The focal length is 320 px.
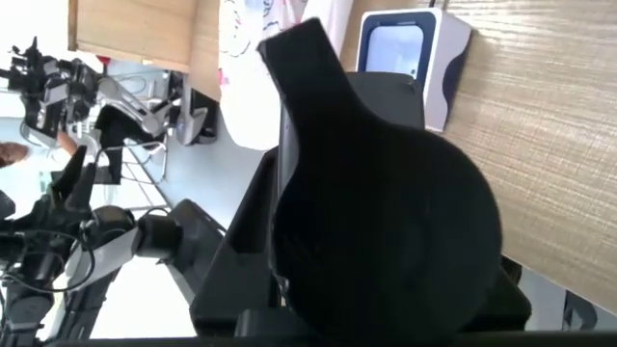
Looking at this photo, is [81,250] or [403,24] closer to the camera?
[403,24]

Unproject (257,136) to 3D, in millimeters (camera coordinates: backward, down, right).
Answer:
(-459, -52, -72)

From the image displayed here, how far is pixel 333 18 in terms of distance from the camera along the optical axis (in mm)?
400

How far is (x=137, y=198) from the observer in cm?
309.1

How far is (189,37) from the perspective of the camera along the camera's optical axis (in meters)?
0.781

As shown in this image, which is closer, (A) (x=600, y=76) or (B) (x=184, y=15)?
(A) (x=600, y=76)

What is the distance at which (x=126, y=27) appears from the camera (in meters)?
0.706

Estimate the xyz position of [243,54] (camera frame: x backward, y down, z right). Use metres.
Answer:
(-0.463, -0.173, -0.094)

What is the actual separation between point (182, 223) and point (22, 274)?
237 mm

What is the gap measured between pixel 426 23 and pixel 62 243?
1.945 feet

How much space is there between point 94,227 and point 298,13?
46.6cm

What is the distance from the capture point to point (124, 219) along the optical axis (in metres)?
0.527

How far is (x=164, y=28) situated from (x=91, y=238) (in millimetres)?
514

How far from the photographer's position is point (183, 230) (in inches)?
22.72

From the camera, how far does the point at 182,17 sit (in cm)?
75.9

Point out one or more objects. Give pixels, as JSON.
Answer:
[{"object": "scanner", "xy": [410, 53]}, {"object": "dark box", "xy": [387, 222]}]

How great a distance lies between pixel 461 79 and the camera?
1.006 ft

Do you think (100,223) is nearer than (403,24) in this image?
No
